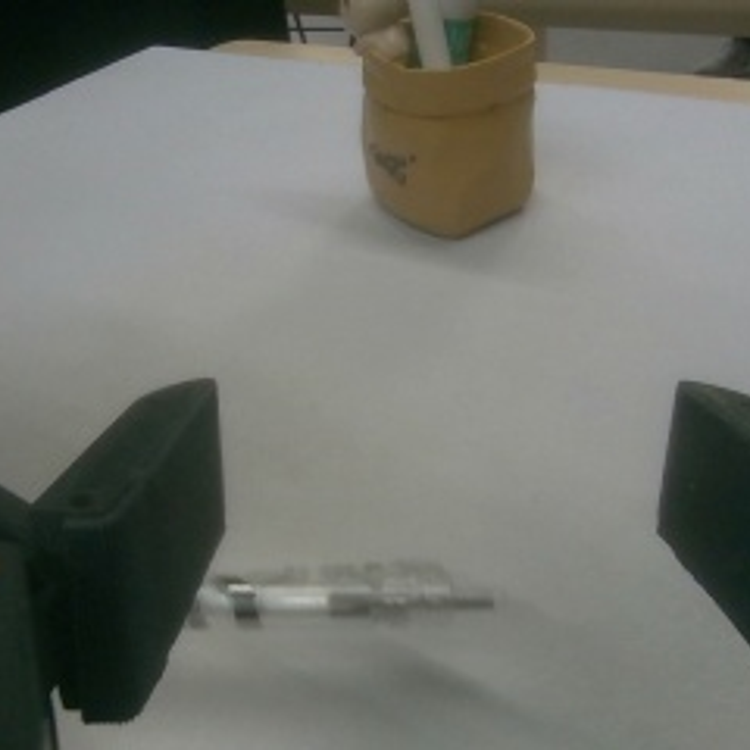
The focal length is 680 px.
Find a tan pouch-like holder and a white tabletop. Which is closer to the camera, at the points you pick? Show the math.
Tan pouch-like holder: at (454, 148), depth ~ 28.4 cm
White tabletop: at (720, 342), depth ~ 24.3 cm
Compare the depths: 24.3 < 28.4
Closer to the camera: white tabletop
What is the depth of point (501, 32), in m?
0.301
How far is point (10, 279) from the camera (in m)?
0.335
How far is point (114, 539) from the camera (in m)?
0.066
